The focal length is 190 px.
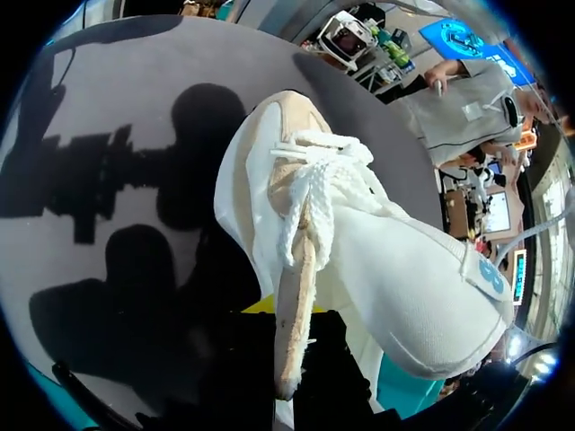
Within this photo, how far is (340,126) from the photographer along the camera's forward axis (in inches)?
11.49

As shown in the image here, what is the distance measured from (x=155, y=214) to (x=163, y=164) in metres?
0.048

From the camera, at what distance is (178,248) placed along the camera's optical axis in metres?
0.148

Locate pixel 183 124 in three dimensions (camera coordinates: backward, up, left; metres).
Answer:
(-0.162, 0.101, 0.107)

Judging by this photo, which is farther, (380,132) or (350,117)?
(380,132)

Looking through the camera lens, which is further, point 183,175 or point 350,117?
point 350,117

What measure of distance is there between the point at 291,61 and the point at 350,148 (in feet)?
0.977

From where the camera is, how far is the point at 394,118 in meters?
0.468

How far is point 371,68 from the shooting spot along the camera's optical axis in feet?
4.250

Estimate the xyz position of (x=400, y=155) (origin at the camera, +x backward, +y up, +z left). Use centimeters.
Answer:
(-41.6, 17.0, -30.4)

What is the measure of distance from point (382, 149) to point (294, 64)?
25.7cm

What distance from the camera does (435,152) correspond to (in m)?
0.646

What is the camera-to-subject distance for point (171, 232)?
0.481ft

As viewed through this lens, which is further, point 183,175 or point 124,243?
point 183,175

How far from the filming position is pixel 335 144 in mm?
109

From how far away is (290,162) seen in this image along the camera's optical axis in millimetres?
98

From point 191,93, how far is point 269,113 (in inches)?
5.30
